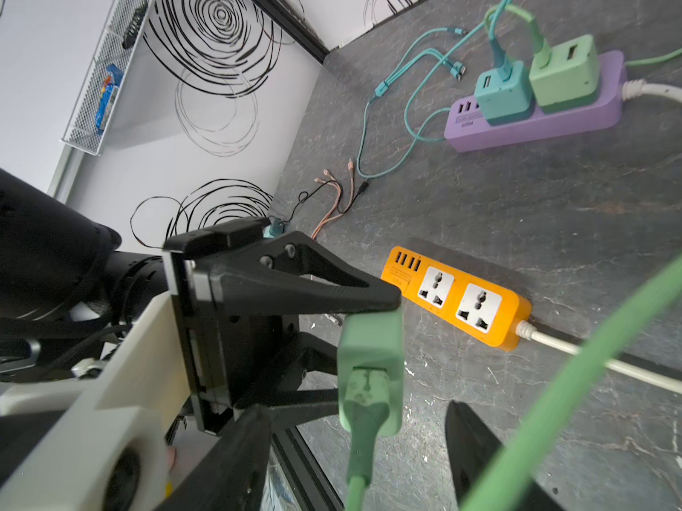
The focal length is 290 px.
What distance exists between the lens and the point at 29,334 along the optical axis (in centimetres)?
16.4

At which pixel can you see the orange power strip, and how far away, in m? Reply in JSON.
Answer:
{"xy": [456, 296], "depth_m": 0.274}

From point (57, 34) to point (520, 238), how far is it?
842 millimetres

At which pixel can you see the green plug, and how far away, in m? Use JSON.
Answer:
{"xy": [372, 337], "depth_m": 0.113}

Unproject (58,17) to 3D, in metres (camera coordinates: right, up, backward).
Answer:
(-0.519, 0.413, -0.552)

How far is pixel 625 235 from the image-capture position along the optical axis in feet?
0.696

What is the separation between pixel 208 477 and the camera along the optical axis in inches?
2.57

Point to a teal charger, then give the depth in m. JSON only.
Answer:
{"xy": [502, 96], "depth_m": 0.250}

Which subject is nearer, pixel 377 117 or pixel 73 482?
pixel 73 482

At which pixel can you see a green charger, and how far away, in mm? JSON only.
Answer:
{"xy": [564, 75], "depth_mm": 214}

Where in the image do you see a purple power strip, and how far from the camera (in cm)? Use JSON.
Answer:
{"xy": [531, 119], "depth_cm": 26.4}

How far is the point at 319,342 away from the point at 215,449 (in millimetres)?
114

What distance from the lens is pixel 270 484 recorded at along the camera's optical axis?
453 mm

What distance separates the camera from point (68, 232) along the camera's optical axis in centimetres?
14.8

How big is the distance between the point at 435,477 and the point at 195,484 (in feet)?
0.948

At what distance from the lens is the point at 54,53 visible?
55.9cm

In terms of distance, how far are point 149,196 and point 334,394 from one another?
0.732 metres

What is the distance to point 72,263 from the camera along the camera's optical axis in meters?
0.147

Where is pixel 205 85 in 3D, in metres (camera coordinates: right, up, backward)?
(-0.324, 0.382, -0.701)

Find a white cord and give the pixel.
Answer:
[619, 366]

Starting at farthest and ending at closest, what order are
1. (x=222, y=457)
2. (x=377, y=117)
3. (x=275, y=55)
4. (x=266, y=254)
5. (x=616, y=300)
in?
(x=275, y=55) > (x=377, y=117) > (x=616, y=300) > (x=266, y=254) > (x=222, y=457)

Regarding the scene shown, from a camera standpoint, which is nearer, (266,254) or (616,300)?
(266,254)

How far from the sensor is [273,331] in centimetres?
17.3
